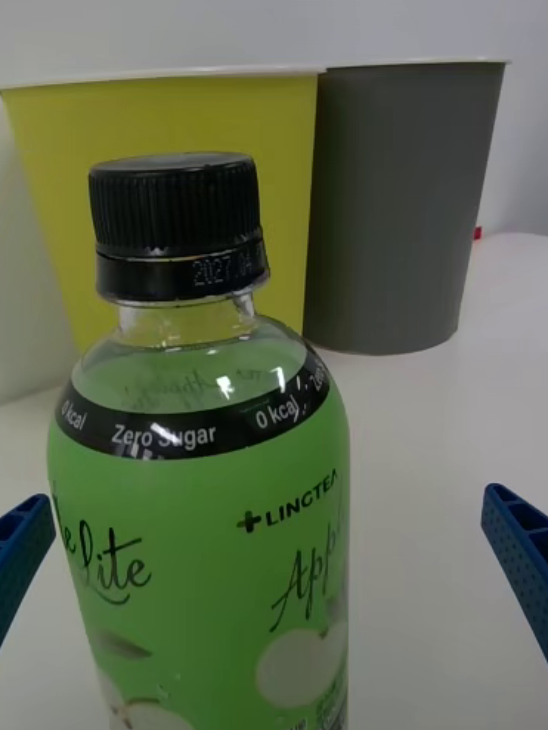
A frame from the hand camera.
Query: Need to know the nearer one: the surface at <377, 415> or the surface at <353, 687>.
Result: The surface at <353, 687>.
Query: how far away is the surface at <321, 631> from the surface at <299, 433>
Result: Approx. 4.7 cm.
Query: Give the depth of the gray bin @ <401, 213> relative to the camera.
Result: Approx. 45.1 cm.
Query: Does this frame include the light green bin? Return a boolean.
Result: True
